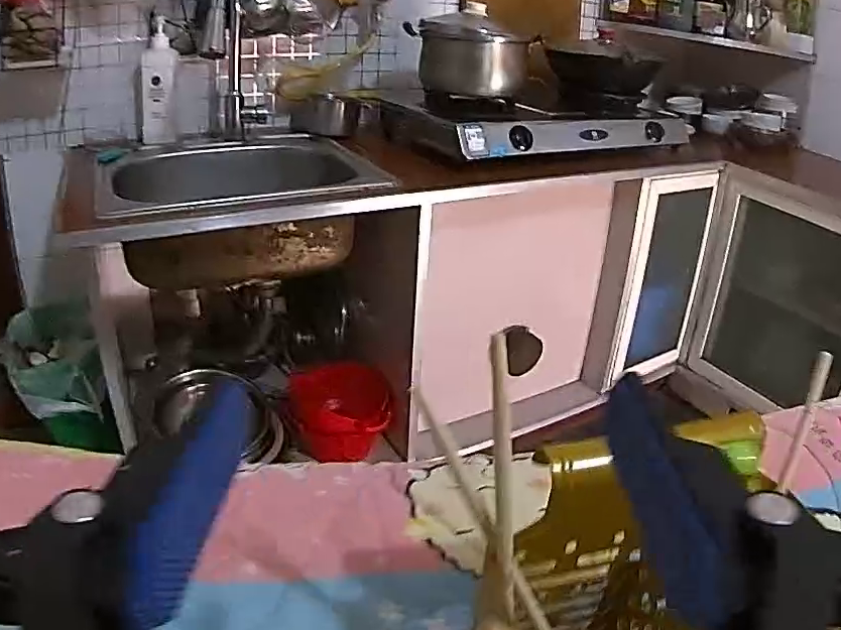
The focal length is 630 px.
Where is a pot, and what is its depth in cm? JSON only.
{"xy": [470, 56], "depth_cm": 127.6}
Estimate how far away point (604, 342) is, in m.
1.56
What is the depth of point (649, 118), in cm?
148.7
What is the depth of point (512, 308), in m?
1.40
